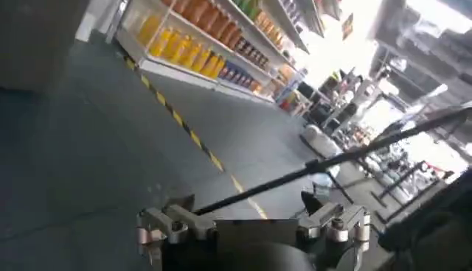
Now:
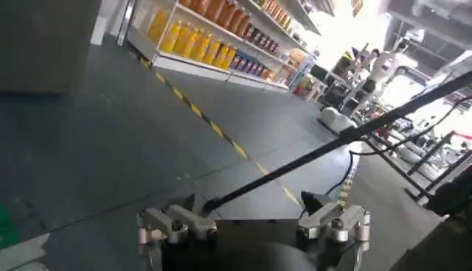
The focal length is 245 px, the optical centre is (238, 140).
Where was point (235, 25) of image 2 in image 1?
[227, 37]
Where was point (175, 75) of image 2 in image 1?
[160, 80]
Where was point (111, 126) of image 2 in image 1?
[85, 129]
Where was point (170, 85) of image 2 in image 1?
[154, 89]
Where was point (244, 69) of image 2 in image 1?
[232, 80]
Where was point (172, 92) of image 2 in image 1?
[155, 97]
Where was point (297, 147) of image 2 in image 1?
[275, 163]
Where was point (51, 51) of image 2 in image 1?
[28, 49]
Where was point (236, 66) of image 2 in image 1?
[224, 76]
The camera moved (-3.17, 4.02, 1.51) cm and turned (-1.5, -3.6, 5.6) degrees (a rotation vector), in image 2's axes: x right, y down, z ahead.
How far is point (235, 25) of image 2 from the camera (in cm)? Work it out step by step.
Match in image 1: (227, 37)
Lens distortion: small
Corrected for the turn = (227, 37) rotated by (1.5, 3.6, -5.6) degrees = (232, 30)
Disparity in y = 30 − 25 = 5 px, too small to triangulate
Estimated depth ≈ 214.8 cm
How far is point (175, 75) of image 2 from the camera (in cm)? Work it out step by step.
Match in image 1: (160, 80)
Lens distortion: small
Corrected for the turn = (160, 80) rotated by (1.5, 3.6, -5.6) degrees = (171, 81)
Disparity in y = 81 − 75 = 6 px, too small to triangulate
Estimated depth ≈ 181.0 cm
